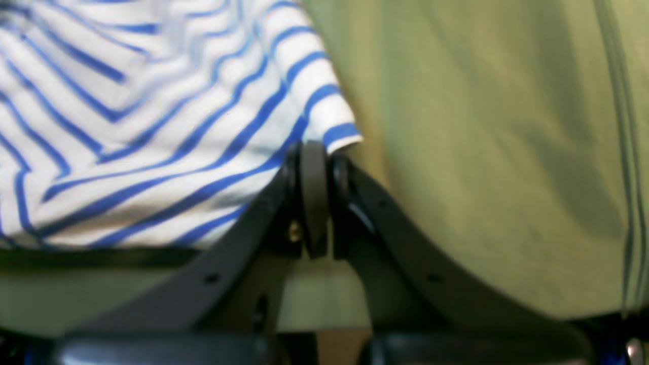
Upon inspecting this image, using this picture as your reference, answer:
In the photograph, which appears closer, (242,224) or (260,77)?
(242,224)

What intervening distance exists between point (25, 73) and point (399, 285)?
23.5 centimetres

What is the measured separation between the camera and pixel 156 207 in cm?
14.1

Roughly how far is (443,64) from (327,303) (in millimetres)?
144

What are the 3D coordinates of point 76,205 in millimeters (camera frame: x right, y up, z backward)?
(-123, -11, -135)

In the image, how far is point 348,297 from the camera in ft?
0.458

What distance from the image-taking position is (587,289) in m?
0.139

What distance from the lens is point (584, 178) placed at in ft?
0.470

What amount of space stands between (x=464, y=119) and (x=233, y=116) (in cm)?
12.6

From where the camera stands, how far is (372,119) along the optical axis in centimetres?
15.6

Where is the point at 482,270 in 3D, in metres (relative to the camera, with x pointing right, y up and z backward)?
(0.082, -0.046, -0.144)

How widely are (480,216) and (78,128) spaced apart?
233 mm

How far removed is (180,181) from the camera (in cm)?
14.3

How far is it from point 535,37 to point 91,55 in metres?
0.256

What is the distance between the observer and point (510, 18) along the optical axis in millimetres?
151

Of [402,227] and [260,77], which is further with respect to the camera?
[260,77]

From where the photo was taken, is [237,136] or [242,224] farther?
[237,136]

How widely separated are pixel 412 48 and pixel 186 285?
16.1 cm

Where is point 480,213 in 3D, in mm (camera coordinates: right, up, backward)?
(82, -16, -147)

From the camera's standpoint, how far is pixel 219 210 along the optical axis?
0.456 ft

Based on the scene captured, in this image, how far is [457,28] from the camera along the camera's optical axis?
0.510ft
